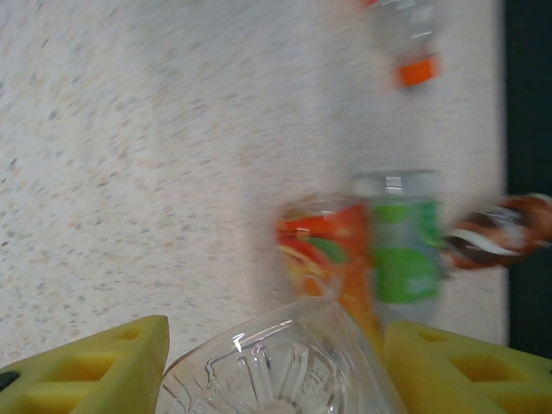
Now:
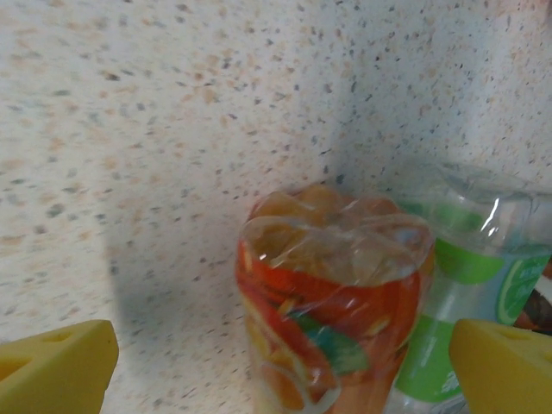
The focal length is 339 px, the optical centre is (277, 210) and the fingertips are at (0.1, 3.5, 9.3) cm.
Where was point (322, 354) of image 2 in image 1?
[324, 254]
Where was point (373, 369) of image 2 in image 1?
[351, 260]
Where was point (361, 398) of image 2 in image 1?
[351, 280]
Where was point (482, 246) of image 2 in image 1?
[393, 201]
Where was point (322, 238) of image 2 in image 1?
[309, 205]
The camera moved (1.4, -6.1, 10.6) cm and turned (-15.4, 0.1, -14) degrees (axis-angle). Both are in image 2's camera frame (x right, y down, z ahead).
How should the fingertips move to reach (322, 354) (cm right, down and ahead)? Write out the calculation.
Match in image 1: (324, 254)
Lens distortion: small
With the camera's turn undone = (324, 254) rotated by (15.4, -0.1, 14) degrees = (322, 173)
Disparity in y = 173 - 354 = -181 px
Pixels from centre = 173 - 210 = -37 px
Depth = (focal length · move down - pixels from centre · move ahead) / disparity = (339 · (-6.1) - (-37) · 10.6) / (-181) = (-2067.9 - (-392.2)) / (-181) = -1675.7 / (-181) = 9.3 cm
Right of the camera = (x - centre x) · depth / focal length = (322 - 277) · 9.3 / 339 = 1.2 cm
Down from the camera = (y - centre y) · depth / focal length = (354 - 210) · 9.3 / 339 = 4.0 cm
Offset = (right, down, depth) - fingertips = (1.2, 4.0, 9.3) - (0.1, 3.5, 9.3) = (1.1, 0.5, 0.0) cm
Would the fingertips close on that exact spot? yes
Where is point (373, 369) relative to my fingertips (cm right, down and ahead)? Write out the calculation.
Match in image 1: (351, 260)
Lens distortion: small
With the camera's turn undone = (351, 260) rotated by (15.4, -0.1, 14) degrees = (347, 185)
Disparity in y = 185 - 369 = -184 px
Pixels from centre = 185 - 210 = -25 px
Depth = (focal length · move down - pixels from centre · move ahead) / disparity = (339 · (-6.1) - (-25) · 10.6) / (-184) = (-2067.9 - (-265)) / (-184) = -1802.9 / (-184) = 9.8 cm
Right of the camera = (x - centre x) · depth / focal length = (373 - 277) · 9.8 / 339 = 2.8 cm
Down from the camera = (y - centre y) · depth / focal length = (369 - 210) · 9.8 / 339 = 4.6 cm
Offset = (right, down, depth) - fingertips = (2.8, 4.6, 9.8) - (0.1, 3.5, 9.3) = (2.7, 1.1, 0.5) cm
Would the fingertips close on that exact spot? maybe
